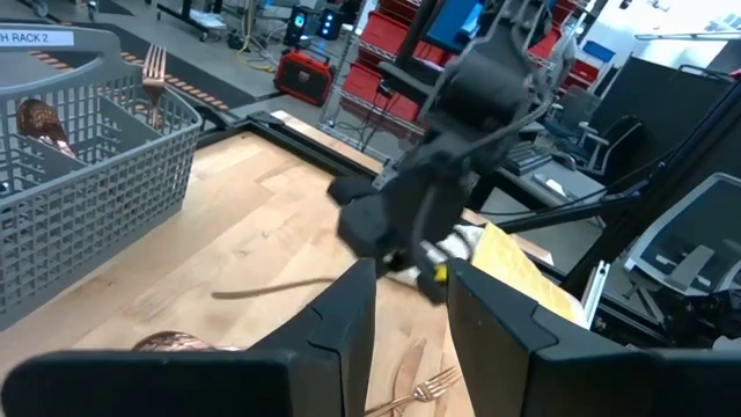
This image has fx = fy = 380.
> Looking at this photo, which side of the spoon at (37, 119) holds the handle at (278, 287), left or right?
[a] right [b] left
[a] right
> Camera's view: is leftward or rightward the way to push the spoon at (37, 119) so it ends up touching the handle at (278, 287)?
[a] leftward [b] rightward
[b] rightward
